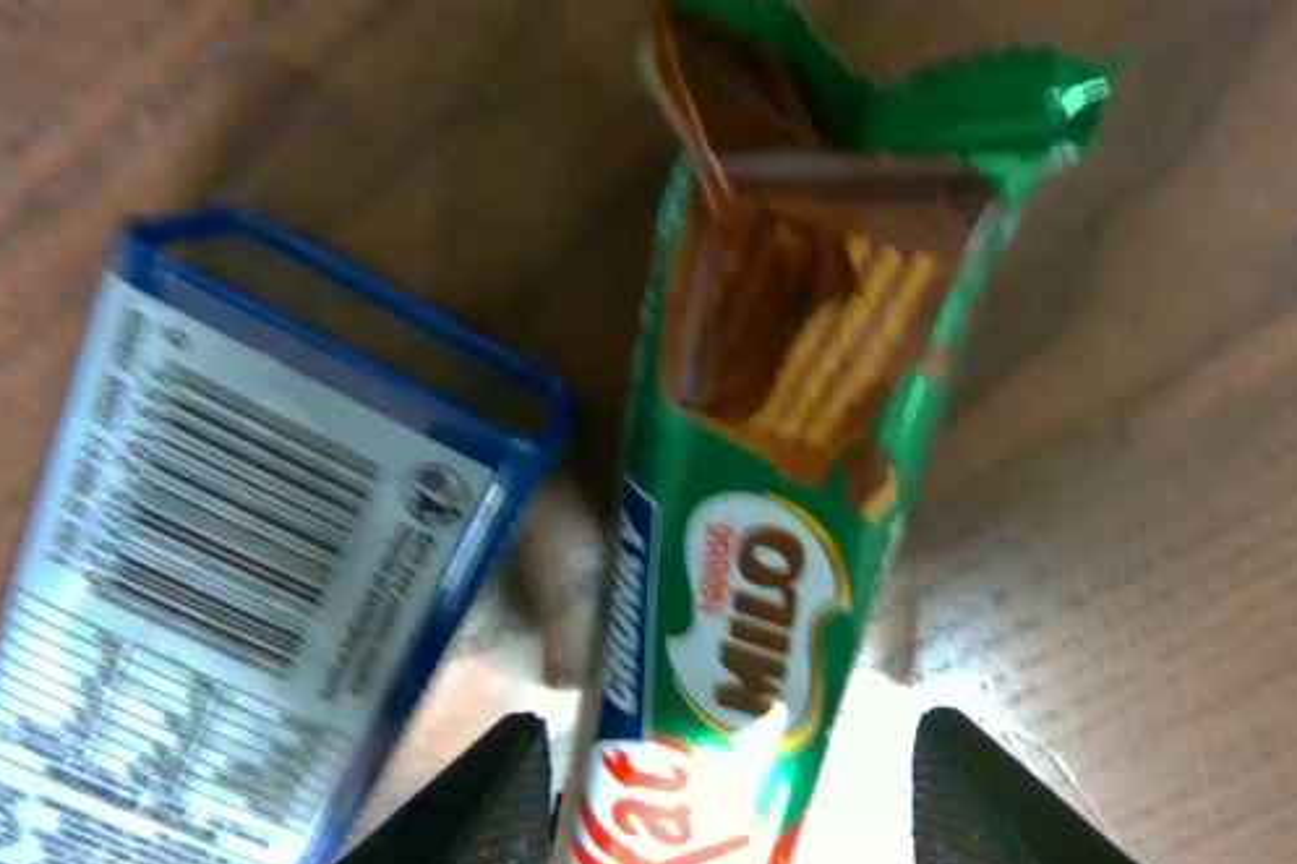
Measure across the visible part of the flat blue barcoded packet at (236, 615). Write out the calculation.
Physical size ≈ 3.8 cm
Edges: (34, 514), (412, 703)
Size in pixels = √((412 - 34)² + (703 - 514)²) = 423 px
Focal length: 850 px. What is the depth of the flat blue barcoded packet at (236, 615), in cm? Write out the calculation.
Depth = focal length × physical size / size in pixels = 850 × 3.8 / 423 = 7.6 cm
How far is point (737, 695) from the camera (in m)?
0.075
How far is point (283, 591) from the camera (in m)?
0.079
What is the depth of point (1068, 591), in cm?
10.0
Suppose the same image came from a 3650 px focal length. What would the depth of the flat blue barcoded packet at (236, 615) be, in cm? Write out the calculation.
Depth = focal length × physical size / size in pixels = 3650 × 3.8 / 423 = 32.8 cm
